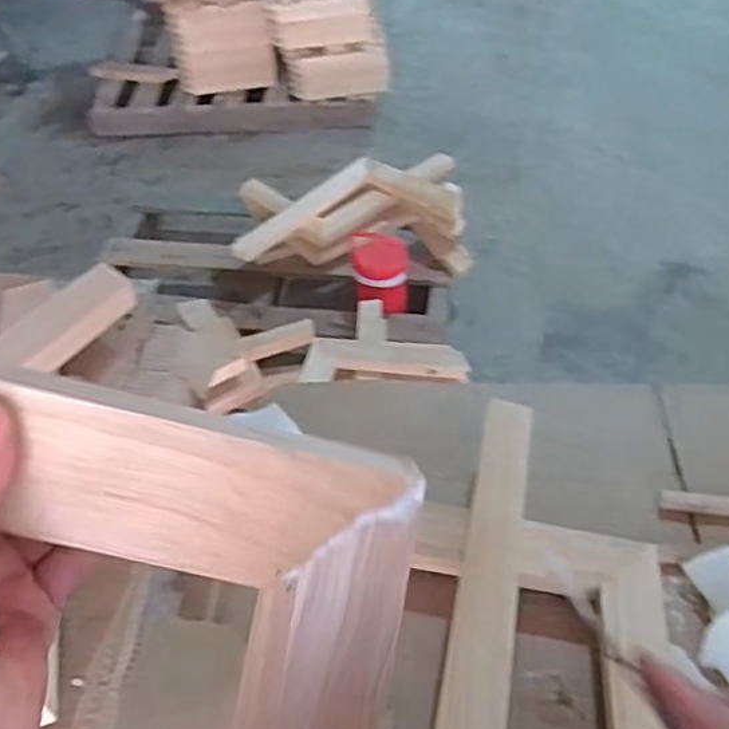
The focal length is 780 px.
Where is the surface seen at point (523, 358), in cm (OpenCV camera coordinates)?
(37.5, -1.4, 182.7)

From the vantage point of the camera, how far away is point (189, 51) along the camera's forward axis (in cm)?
233.1

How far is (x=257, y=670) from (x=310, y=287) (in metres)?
1.63

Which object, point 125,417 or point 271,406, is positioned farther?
point 271,406

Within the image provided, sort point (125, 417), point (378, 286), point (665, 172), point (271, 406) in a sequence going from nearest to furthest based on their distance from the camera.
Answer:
point (125, 417)
point (271, 406)
point (378, 286)
point (665, 172)

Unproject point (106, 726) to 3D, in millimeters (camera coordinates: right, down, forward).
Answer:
(-176, 247, 536)

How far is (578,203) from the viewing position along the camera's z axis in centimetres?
217.3

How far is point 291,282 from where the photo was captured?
1909 millimetres

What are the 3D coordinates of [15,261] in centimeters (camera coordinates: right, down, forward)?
(-90.5, -26.6, 202.5)

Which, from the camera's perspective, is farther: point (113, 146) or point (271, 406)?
point (113, 146)

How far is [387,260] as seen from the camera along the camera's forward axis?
1.67 m

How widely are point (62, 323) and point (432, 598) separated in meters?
0.42

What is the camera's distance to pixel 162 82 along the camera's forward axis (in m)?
2.43

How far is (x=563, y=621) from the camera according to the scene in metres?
0.70

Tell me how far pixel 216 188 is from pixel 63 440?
6.766 ft

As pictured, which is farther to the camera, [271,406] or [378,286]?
[378,286]

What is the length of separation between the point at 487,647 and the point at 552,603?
0.292 ft

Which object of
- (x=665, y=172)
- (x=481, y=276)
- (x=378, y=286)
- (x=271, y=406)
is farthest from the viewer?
(x=665, y=172)

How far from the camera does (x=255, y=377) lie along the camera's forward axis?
153.7 cm

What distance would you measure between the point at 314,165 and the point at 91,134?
725 mm

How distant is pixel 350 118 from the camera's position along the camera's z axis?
2386 mm

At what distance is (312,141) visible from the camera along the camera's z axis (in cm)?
236.9

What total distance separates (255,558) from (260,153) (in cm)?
218.1
